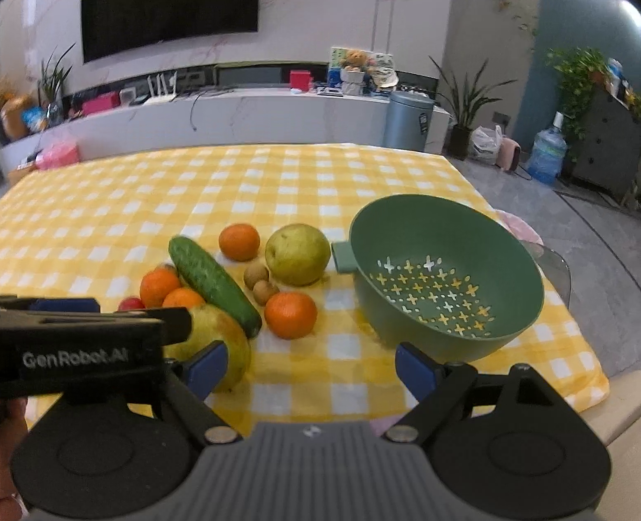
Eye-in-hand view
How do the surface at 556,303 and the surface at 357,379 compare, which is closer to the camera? surface at 357,379
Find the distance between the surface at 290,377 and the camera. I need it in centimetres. 23.9
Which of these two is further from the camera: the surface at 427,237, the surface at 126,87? surface at 126,87
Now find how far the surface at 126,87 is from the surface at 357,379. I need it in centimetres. 225.5
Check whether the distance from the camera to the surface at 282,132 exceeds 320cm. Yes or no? no
